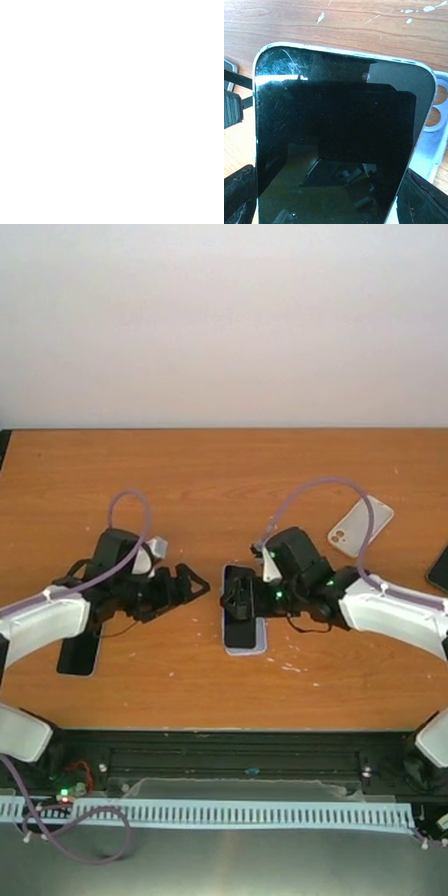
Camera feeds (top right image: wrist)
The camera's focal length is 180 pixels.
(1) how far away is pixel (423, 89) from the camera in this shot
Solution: 7.5 cm
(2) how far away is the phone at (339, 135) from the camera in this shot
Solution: 8.1 cm
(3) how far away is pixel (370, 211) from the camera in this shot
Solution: 9.5 cm
